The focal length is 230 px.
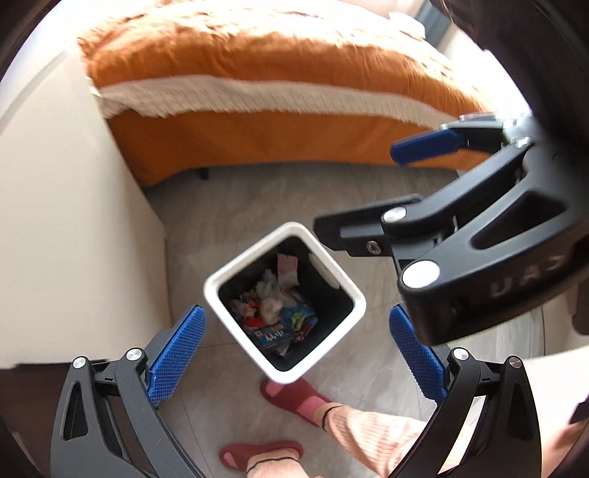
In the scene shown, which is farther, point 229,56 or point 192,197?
point 192,197

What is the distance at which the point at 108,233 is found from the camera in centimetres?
24.5

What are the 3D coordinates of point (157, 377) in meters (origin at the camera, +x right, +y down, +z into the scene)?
(-0.049, 0.047, 0.060)

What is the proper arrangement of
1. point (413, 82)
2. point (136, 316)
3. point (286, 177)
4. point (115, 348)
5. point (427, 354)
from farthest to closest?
point (286, 177) > point (413, 82) > point (136, 316) > point (115, 348) > point (427, 354)

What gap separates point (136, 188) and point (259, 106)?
31.4cm

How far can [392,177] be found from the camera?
928 mm

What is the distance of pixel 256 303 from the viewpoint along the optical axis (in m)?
0.52

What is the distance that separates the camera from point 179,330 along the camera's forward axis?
0.09m

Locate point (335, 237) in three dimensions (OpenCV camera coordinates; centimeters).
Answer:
(1.7, -0.4, 9.6)

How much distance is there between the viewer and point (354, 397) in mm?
562

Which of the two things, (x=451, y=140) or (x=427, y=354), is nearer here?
(x=427, y=354)

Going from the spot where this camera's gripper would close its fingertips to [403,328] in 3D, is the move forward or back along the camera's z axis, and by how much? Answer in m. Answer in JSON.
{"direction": "back", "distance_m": 0.039}

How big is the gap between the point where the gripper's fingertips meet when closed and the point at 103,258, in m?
0.27

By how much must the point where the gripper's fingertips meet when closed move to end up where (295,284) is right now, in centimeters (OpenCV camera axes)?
(0.1, 5.8, 40.8)

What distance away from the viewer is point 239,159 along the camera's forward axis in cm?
60.7

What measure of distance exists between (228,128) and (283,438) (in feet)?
2.78

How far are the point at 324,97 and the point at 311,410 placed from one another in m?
0.77

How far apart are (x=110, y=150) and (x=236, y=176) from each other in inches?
21.14

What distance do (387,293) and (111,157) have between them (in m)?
0.82

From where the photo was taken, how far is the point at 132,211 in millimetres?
341

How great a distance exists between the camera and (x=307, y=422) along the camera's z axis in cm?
50.8

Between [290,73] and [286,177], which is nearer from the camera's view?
[290,73]

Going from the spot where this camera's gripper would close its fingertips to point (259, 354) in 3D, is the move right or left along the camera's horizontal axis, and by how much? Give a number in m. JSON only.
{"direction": "left", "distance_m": 0.052}

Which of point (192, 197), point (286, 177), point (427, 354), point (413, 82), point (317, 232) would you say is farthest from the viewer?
point (286, 177)

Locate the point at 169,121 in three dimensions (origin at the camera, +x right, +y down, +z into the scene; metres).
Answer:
(-0.273, -0.273, 0.385)

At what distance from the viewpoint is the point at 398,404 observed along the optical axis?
56.8cm

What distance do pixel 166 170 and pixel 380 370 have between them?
0.89 metres
